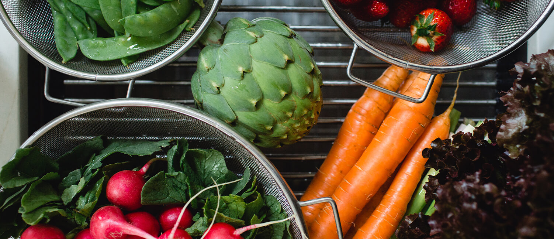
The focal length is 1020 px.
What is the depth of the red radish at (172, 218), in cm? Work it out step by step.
Edge pixels: (158, 218), (192, 218)
Physical size ~ 2.5 cm
Size in pixels = 192 - 158 = 34 px
Distance from the camera = focal length * physical size / size in pixels = 1020 * 2.5 / 34 = 75.0 cm
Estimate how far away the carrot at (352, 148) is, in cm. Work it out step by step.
Edge pixels: (394, 66), (305, 221)
Physical size ~ 14.1 cm
Size in pixels = sqrt((394 - 305)**2 + (221 - 66)**2) = 179 px
Distance from the camera = focal length * physical size / size in pixels = 1020 * 14.1 / 179 = 80.3 cm
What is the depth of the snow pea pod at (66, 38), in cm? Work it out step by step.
Edge pixels: (51, 8), (72, 58)
Physical size ~ 3.9 cm
Size in pixels = sqrt((72 - 51)**2 + (58 - 8)**2) = 54 px
Distance from the camera = focal length * physical size / size in pixels = 1020 * 3.9 / 54 = 73.7 cm
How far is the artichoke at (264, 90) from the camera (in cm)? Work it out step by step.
Edge pixels: (190, 82), (322, 82)
Physical size ~ 9.4 cm
Size in pixels = 322 - 190 = 132 px
Distance from the camera = focal length * physical size / size in pixels = 1020 * 9.4 / 132 = 72.6 cm
